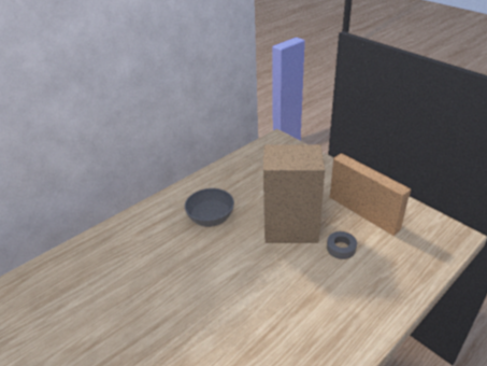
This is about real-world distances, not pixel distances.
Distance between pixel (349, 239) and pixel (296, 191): 16 centimetres
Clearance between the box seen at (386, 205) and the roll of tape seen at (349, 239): 7 centimetres
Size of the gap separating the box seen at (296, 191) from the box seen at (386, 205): 7 centimetres
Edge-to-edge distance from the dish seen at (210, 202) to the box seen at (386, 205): 22 centimetres
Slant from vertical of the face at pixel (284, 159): 90 deg
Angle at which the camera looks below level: 38 deg
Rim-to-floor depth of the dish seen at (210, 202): 3 centimetres
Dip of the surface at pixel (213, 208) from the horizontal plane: 0 deg
